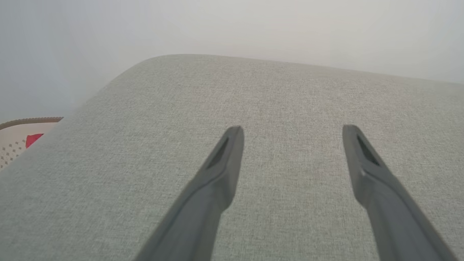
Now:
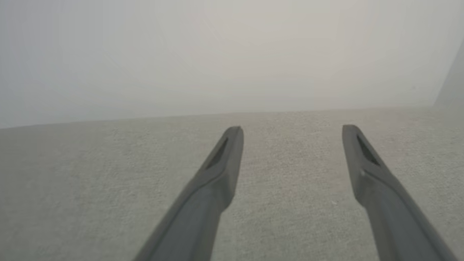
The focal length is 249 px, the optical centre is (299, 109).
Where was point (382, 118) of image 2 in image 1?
[450, 85]
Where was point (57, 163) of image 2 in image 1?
[241, 71]
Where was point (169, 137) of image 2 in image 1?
[300, 70]
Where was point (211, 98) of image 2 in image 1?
[311, 61]
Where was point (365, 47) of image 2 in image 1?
[447, 34]
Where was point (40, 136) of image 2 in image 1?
[225, 58]
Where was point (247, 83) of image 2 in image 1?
[341, 52]
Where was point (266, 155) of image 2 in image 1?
[362, 87]
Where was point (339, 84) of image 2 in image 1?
[417, 64]
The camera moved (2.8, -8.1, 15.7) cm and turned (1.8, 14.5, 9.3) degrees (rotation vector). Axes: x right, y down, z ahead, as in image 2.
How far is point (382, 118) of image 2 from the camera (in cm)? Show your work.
In image 1: (450, 85)
Lens distortion: small
With the camera's turn undone = (450, 85) rotated by (-1.8, -14.5, -9.3) degrees = (369, 78)
Shift in y = 78 − 118 = -40 px
Pixels from centre = 78 − 109 = -31 px
Depth = (focal length × move down − pixels from centre × move ahead) / shift = (249 × (-8.1) − (-31) × 15.7) / (-40) = (-2016.9 − (-486.7)) / (-40) = -1530.2 / (-40) = 38.3 cm
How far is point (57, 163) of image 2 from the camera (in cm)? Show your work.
In image 1: (241, 71)
Lens distortion: too large to triangulate
Estimated depth ≈ 23.3 cm
